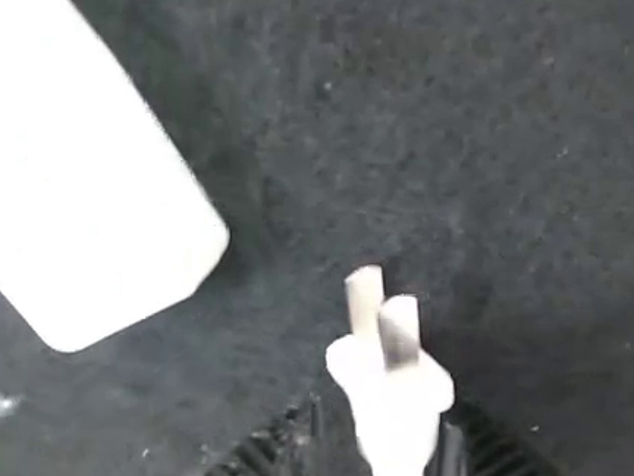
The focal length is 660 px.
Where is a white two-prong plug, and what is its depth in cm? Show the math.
Position in the image: (398, 390)
Edge pixels: (353, 415), (450, 378)
Size in the image = √((450 - 353)² + (415 - 378)²) = 104 px
True size ≈ 1.9 cm
Distance from the camera = focal length × true size / size in the image = 660 × 1.9 / 104 = 12.1 cm
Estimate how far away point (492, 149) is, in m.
0.105
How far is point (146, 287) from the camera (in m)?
0.103
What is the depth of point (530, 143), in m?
0.104
